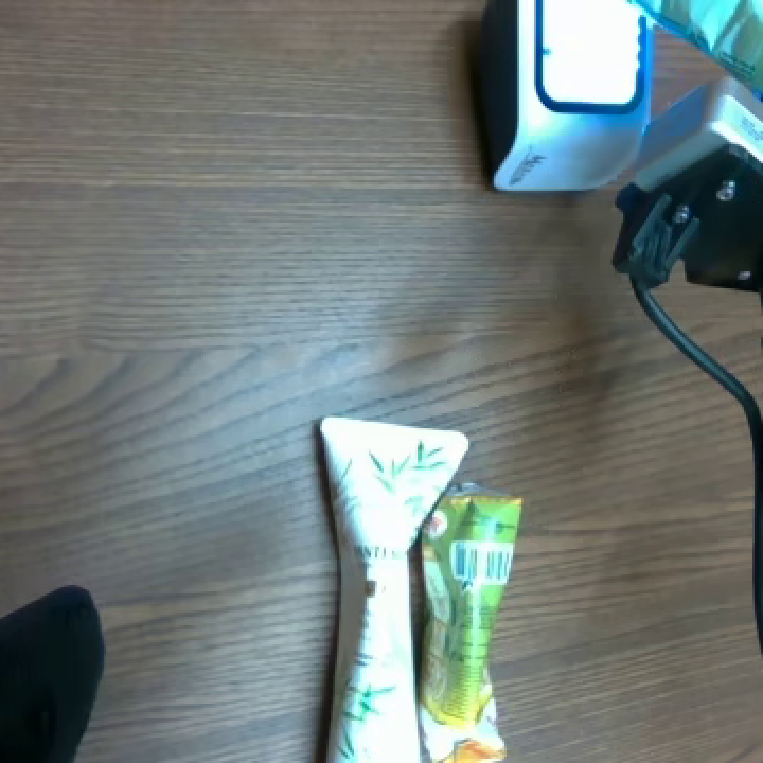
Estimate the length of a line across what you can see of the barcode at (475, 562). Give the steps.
Real size ~ 2.8 cm
Endpoints: (452, 562), (509, 562)
Apparent size = 509 - 452 = 57 px
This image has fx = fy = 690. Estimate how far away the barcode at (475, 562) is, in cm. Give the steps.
Depth = focal length * real size / apparent size = 690 * 2.8 / 57 = 33.9 cm
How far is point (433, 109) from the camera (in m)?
0.42
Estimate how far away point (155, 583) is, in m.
0.34
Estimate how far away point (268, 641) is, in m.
0.35
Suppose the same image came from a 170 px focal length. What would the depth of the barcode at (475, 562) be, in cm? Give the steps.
Depth = focal length * real size / apparent size = 170 * 2.8 / 57 = 8.4 cm
